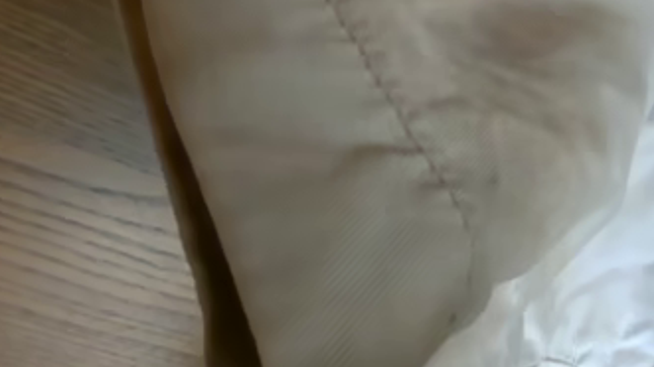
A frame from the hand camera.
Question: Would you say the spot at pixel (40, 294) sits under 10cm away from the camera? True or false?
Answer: False

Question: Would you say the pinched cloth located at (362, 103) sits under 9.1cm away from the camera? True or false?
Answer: False

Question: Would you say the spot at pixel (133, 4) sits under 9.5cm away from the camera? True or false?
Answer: False

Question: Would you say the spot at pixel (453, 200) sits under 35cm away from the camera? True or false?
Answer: True

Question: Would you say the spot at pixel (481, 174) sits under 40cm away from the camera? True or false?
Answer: True

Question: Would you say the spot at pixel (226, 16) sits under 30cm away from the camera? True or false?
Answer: True

